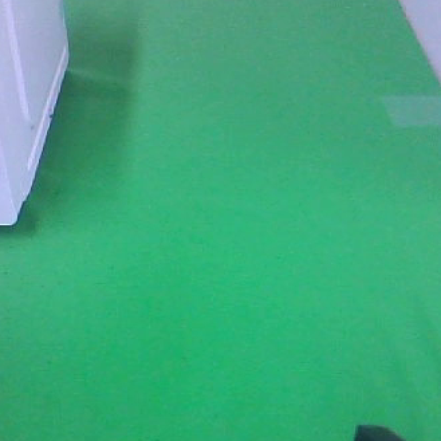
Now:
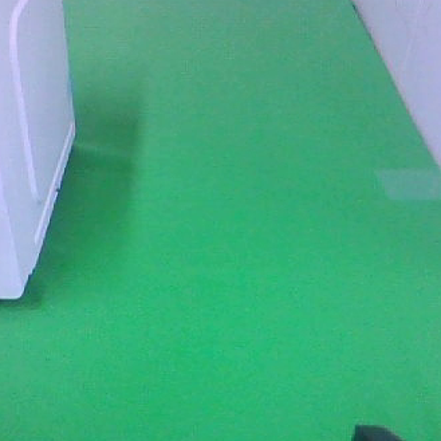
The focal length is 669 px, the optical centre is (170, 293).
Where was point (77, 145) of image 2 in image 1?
[70, 70]
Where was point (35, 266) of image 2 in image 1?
[29, 192]
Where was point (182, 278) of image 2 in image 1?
[180, 205]
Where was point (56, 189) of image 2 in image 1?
[50, 115]
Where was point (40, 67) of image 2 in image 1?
out of view
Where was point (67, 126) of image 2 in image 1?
[60, 49]
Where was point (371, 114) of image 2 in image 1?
[378, 38]
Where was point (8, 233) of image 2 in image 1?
[0, 155]
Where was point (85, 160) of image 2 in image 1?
[79, 86]
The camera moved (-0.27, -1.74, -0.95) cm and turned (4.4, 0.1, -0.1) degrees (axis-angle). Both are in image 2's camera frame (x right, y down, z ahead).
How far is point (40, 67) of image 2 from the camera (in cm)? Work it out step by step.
Same point in image 1: out of view, so can't triangulate
Depth by eye ≈ 56.6 cm
